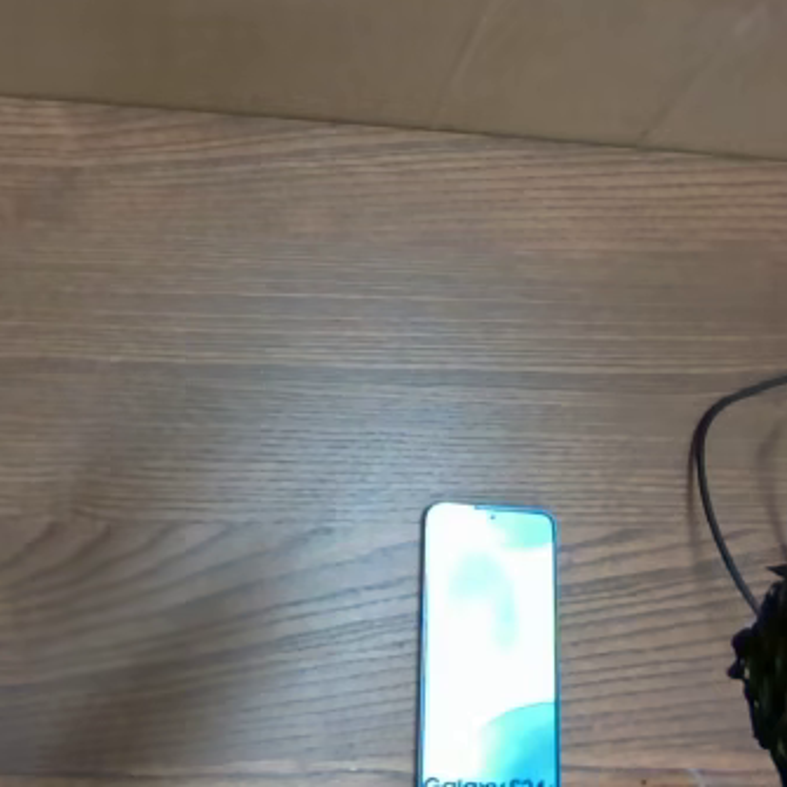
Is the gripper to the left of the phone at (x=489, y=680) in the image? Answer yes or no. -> Yes.
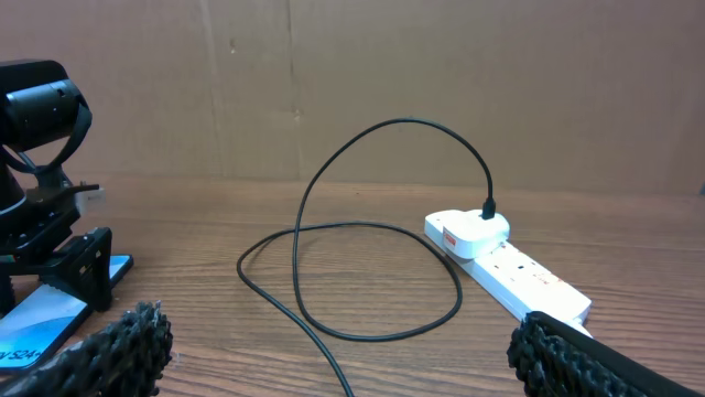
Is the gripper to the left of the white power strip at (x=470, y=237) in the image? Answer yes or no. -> Yes.
